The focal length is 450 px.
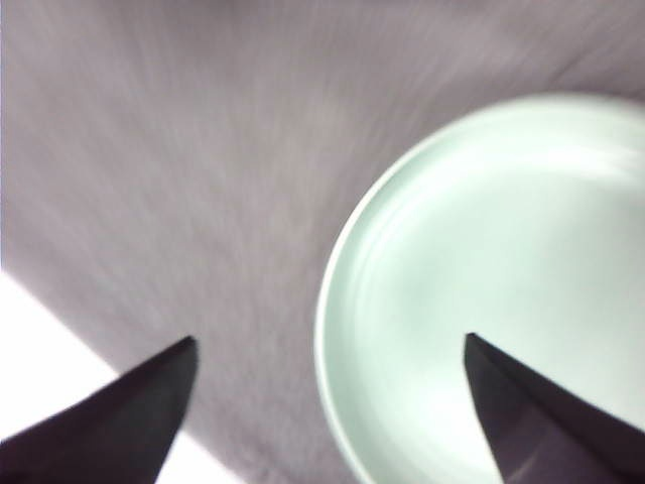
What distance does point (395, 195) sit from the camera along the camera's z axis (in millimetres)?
205

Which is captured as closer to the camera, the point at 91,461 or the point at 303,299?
the point at 91,461

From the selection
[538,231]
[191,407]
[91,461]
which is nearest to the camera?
[91,461]

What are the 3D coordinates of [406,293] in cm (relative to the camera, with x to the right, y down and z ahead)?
(3.6, 2.5, 21.7)

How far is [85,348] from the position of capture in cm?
24.0

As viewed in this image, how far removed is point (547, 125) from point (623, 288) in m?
0.083

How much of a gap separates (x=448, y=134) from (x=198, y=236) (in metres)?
0.132

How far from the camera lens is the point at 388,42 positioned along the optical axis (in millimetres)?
224

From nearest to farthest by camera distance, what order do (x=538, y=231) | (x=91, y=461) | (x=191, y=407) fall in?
(x=91, y=461) < (x=538, y=231) < (x=191, y=407)

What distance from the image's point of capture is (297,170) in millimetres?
229

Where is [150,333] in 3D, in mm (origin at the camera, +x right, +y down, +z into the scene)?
(-93, 48, 236)

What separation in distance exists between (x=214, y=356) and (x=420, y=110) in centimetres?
16.1

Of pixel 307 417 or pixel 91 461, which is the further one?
pixel 307 417

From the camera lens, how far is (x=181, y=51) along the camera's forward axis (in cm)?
23.4

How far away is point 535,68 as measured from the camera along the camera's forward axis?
0.717ft

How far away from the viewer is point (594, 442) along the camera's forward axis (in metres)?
0.074

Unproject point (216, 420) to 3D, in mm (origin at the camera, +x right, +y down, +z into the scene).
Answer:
(-58, 91, 232)

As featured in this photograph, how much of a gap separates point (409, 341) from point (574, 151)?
11.4 centimetres

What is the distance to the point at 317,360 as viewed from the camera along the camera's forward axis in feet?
0.682

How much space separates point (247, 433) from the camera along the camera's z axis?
0.753 feet

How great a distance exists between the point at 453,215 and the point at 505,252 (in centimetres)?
3.0

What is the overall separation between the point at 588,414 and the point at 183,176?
205 millimetres

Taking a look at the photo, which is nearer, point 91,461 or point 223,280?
point 91,461
